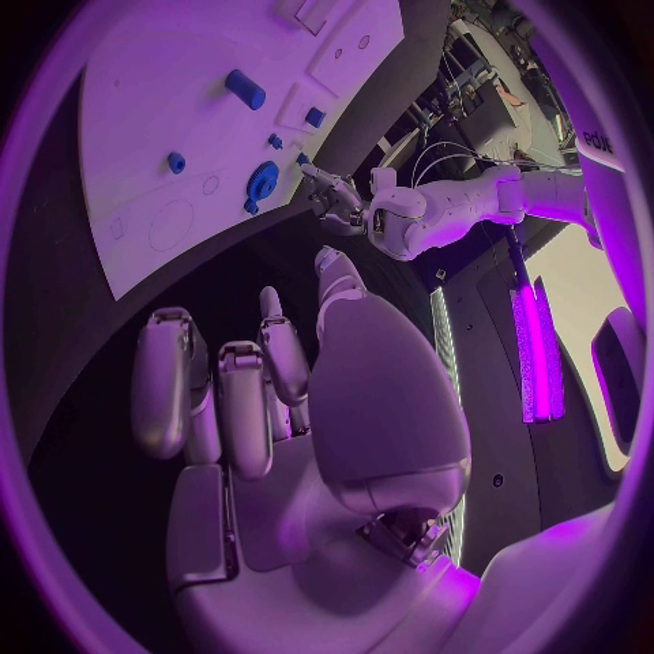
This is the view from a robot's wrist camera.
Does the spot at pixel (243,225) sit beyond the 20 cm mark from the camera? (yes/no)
Yes
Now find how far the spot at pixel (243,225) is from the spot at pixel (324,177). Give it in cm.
17 cm
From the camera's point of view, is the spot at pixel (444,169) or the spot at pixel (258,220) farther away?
The spot at pixel (444,169)
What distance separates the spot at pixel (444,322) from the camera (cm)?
198 cm
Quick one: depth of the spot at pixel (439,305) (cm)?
224 cm
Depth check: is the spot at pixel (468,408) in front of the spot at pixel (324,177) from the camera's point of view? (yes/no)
No
